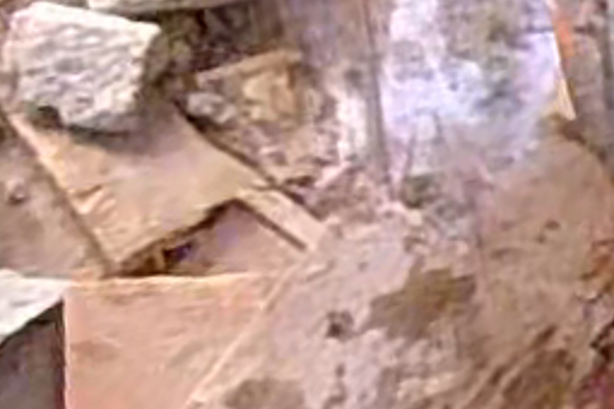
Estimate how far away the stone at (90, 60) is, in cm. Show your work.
Endpoints: (1, 45), (156, 79)
Actual size: about 6.5 cm
Size in pixels = sqrt((156 - 1)^2 + (79 - 45)^2) = 159 px
Focal length: about 1550 px
Distance = focal length * actual size / size in pixels = 1550 * 6.5 / 159 = 63.4 cm
